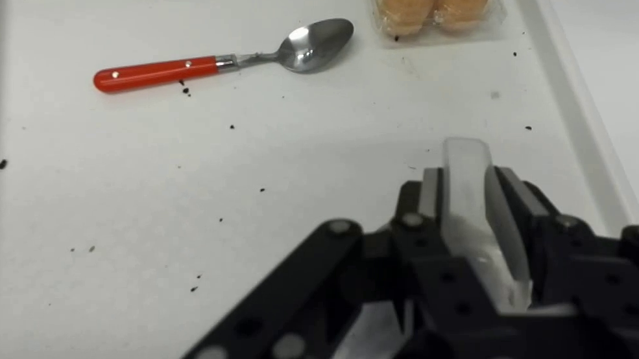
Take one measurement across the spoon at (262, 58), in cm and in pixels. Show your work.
Physical size ≈ 18.2 cm
Edges: (108, 93), (350, 39)
Size in pixels = √((350 - 108)² + (93 - 39)²) = 248 px
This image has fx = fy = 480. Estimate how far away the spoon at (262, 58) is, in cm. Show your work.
Depth = focal length × physical size / size in pixels = 480 × 18.2 / 248 = 35.2 cm
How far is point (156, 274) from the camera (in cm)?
30.8
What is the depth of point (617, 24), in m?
0.448
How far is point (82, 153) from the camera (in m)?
0.331
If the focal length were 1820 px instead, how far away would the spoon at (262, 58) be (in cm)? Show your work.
Depth = focal length × physical size / size in pixels = 1820 × 18.2 / 248 = 133.6 cm
